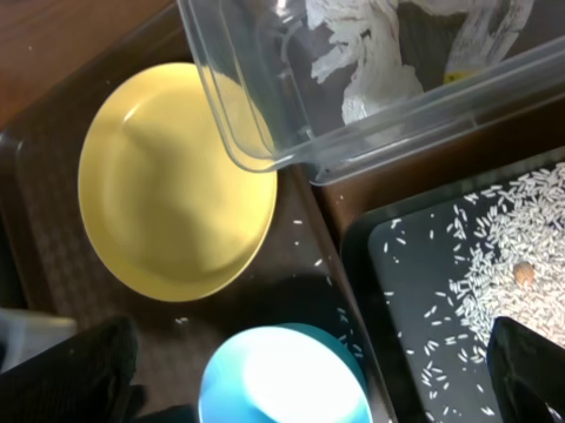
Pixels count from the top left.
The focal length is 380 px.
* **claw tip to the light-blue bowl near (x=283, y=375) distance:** 212 millimeters
